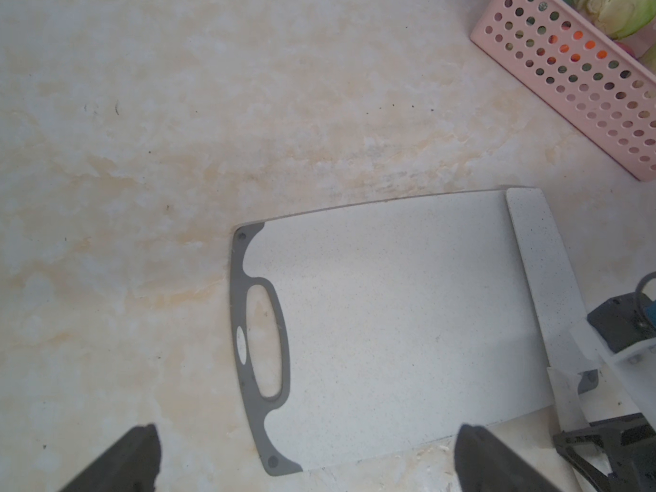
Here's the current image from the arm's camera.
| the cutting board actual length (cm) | 29 |
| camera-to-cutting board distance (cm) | 29 |
